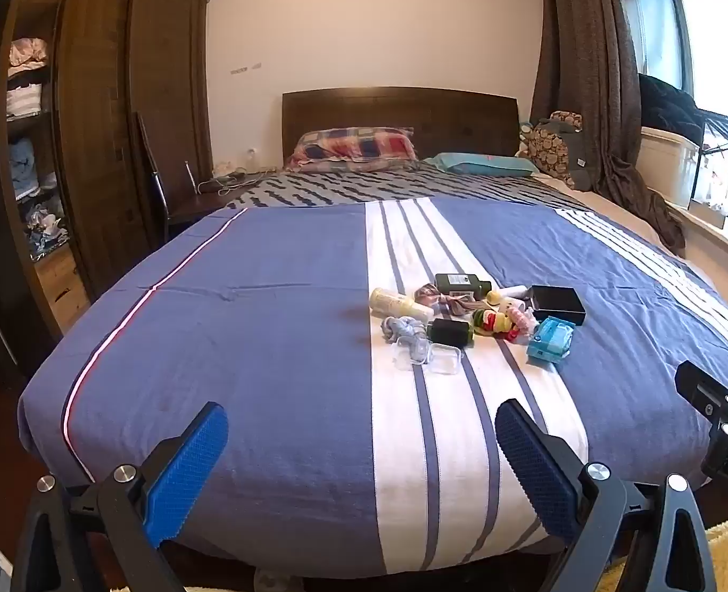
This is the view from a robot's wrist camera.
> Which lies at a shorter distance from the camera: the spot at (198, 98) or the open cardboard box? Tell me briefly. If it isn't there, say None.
None
> In terms of distance to the camera, which is greater: the spot at (629, 186) or the dark green bottle @ (462, 284)? Use a full sentence. If it isn't there, say None.
From the camera's viewpoint, the farther of the spot at (629, 186) and the dark green bottle @ (462, 284) is the spot at (629, 186).
> Is there a black box in view?
yes
> Where in the image do you see a blue tissue pack, and how far from the camera (in cm)? If it isn't there, say None.
(551, 340), 31 cm
